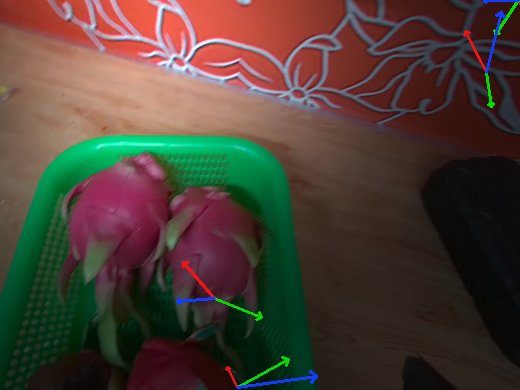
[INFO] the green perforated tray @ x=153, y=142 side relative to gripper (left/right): left
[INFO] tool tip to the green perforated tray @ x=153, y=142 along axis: 30.0 centimeters
